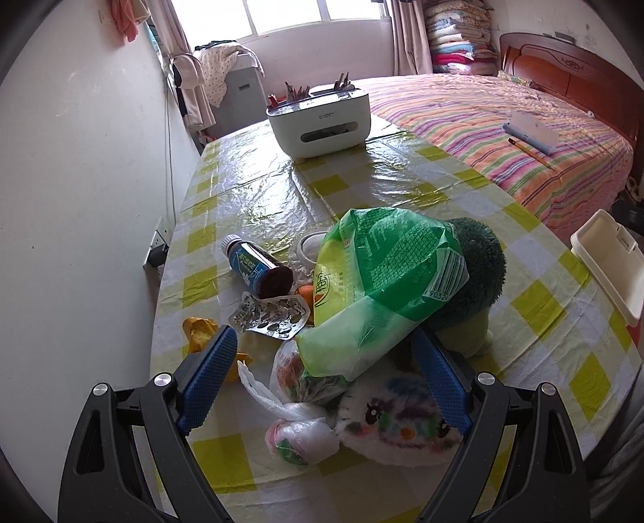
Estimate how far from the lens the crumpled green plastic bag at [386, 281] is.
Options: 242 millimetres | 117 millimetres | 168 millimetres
117 millimetres
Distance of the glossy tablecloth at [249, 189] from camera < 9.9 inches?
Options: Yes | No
No
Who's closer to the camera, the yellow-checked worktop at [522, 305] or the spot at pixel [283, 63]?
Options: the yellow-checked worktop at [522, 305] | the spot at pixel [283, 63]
the yellow-checked worktop at [522, 305]
